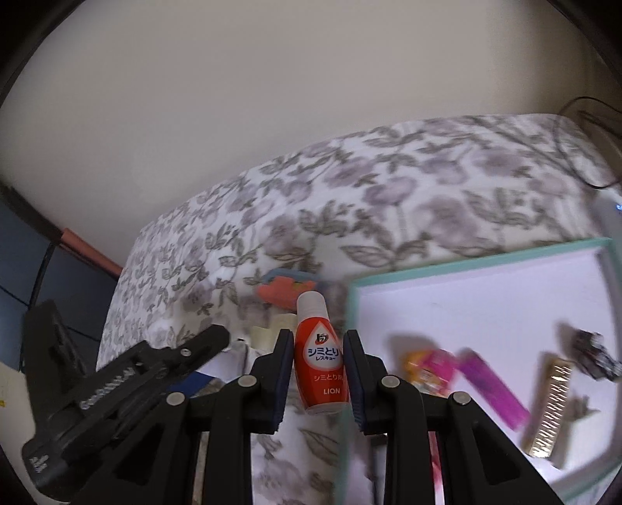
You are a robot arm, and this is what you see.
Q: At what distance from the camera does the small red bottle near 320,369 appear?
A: 10.6 cm
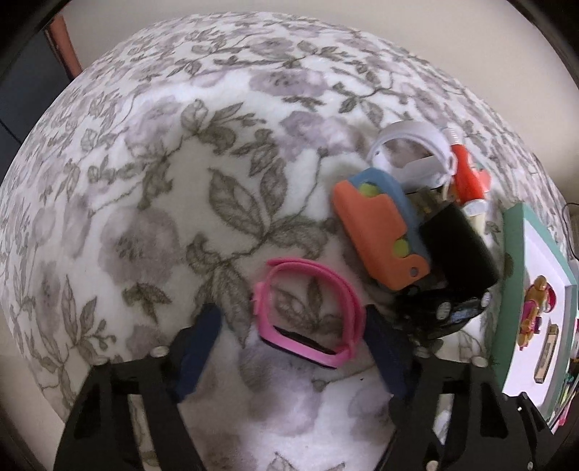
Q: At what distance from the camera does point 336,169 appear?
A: 14.6 cm
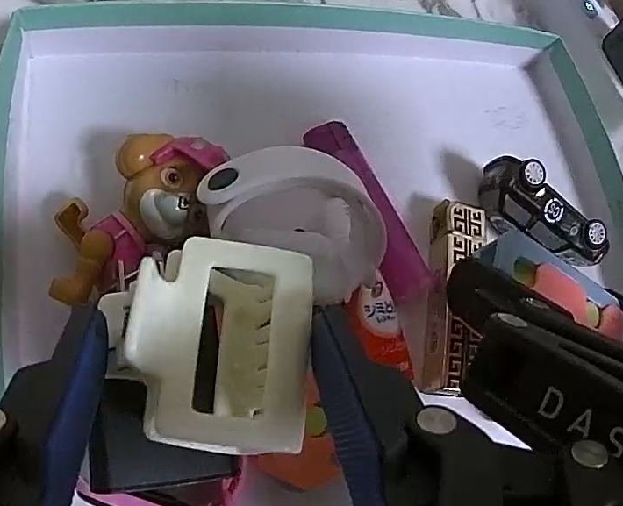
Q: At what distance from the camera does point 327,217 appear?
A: 17.2 cm
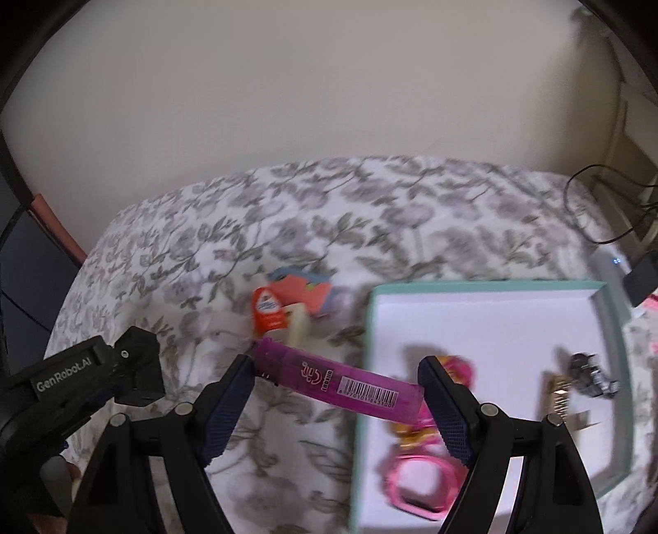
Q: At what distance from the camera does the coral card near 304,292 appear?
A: 24.7 cm
